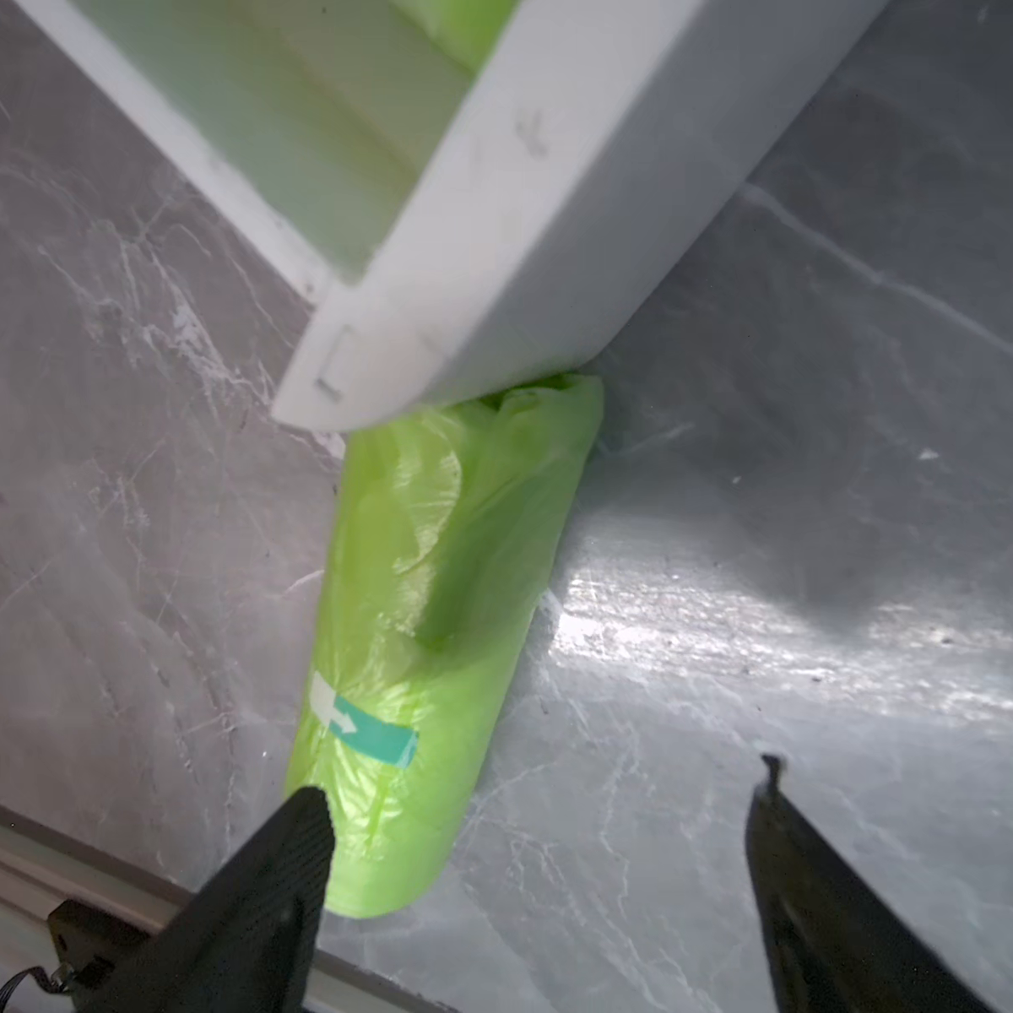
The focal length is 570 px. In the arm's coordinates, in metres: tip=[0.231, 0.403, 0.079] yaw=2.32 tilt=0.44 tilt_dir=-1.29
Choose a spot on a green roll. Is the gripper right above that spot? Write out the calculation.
Green roll: at (457, 479)
Going straight down, the gripper lands at: (628, 647)
Error right in the picture ≈ -0.022 m
Error up in the picture ≈ 0.049 m
Picture right, in the arm's axes = (cos(yaw), sin(yaw)) = (cos(2.32), sin(2.32)) = (-0.681, 0.732)
Picture up, in the arm's axes = (-sin(yaw), cos(yaw)) = (-0.732, -0.681)
Move = error right * picture right + error up * picture up = -0.022 * (-0.681, 0.732) + 0.049 * (-0.732, -0.681) = (-0.021, -0.049) m
Target = tip + move = (0.231, 0.403) + (-0.021, -0.049) = (0.210, 0.354) m
Length of the move = sqrt((-0.021)^2 + (-0.049)^2) = 0.053 m
Lined up (within 0.02 m)? 0.053 >= 0.02, so no
